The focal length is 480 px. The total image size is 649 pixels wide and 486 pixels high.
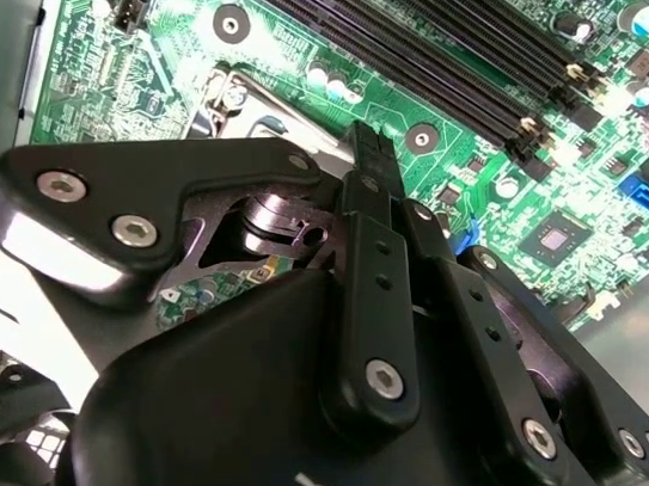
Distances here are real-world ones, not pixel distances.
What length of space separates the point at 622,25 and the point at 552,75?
24 mm

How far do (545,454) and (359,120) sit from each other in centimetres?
12.4

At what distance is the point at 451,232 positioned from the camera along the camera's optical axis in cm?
19.2

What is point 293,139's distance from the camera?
16.7 centimetres

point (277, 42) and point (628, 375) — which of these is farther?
point (628, 375)

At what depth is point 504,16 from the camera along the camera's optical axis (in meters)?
0.141

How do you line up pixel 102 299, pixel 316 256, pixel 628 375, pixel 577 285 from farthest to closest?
pixel 628 375 → pixel 577 285 → pixel 316 256 → pixel 102 299

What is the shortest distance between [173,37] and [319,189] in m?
0.075

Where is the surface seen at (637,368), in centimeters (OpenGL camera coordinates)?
(15.3, -6.1, -22.9)

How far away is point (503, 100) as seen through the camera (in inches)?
6.11

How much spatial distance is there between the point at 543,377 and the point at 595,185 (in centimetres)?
10.0

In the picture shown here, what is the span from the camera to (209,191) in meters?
0.095

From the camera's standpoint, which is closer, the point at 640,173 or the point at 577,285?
the point at 640,173

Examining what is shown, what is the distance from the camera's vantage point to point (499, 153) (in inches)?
6.78

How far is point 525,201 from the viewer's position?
0.601ft

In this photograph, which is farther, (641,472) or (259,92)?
(259,92)

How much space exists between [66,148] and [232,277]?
140 mm

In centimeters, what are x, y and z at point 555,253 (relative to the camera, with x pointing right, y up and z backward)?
(9.6, -0.4, -19.6)

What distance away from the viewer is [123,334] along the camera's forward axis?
73mm

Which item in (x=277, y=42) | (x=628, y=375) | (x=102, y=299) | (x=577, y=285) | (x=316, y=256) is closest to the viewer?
(x=102, y=299)

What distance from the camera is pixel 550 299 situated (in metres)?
0.211

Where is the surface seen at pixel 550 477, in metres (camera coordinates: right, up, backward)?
(0.033, -0.034, -0.068)

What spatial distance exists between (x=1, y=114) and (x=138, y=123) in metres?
0.049
